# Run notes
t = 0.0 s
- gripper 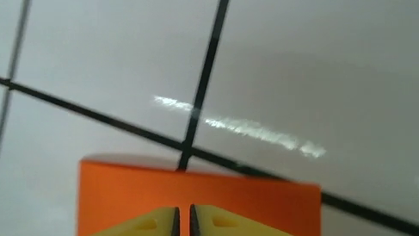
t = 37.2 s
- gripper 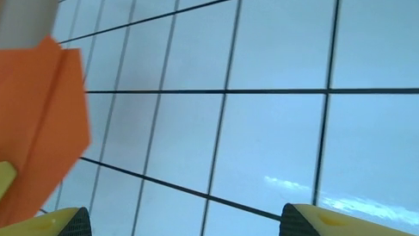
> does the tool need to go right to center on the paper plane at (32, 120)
no
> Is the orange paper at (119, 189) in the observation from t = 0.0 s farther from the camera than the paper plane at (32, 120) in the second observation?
no
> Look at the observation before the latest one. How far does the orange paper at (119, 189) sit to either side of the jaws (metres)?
left by 0.025 m
